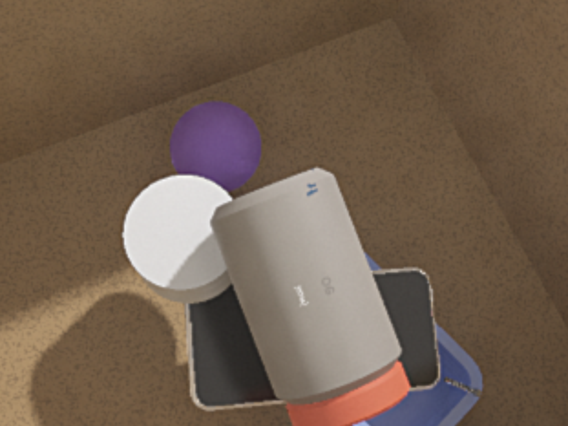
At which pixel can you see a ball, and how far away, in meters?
(216, 145), 0.539 meters

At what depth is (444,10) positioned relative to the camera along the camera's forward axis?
0.585m

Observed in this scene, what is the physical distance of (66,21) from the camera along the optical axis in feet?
1.482

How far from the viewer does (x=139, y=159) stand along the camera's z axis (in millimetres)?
586

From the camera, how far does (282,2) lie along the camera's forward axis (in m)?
0.547

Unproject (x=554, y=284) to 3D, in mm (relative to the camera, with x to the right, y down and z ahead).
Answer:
(171, 45, 593)

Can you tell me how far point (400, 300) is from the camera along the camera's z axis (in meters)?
0.536

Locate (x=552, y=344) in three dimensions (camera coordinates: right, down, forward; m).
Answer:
(0.170, 0.083, 0.593)

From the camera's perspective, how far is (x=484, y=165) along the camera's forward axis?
614mm

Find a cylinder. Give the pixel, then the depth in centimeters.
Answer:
(178,238), 48.1 centimeters

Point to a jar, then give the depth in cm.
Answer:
(311, 302), 42.4 cm

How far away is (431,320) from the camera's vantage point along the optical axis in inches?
21.19

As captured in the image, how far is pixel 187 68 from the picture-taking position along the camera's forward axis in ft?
1.868
